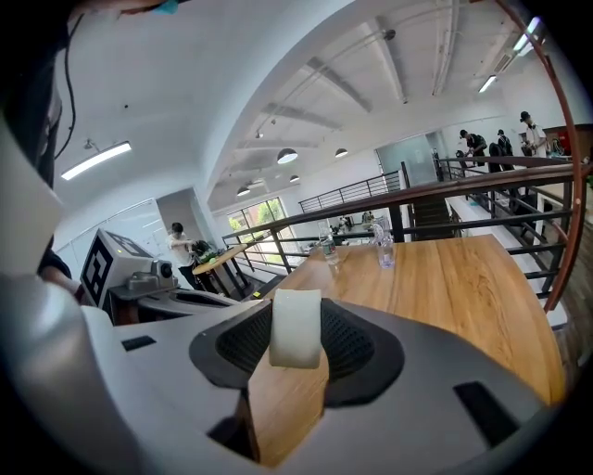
Which has more distance from the camera: the point at (211, 252) or the food @ (295, 327)?
The point at (211, 252) is deeper.
How far off is the point at (293, 122) from whoever took this picture?
The point at (293, 122) sits about 3.35 m away.
Need the farther of the point at (295, 355) and the point at (199, 255) from the camera.
My answer is the point at (199, 255).
Tell me the distance between the camera and the point at (198, 261).
It's about 2.02 m away.
Depth-wise, how much farther is the point at (267, 275) than the point at (273, 312)?
Approximately 2.11 m.
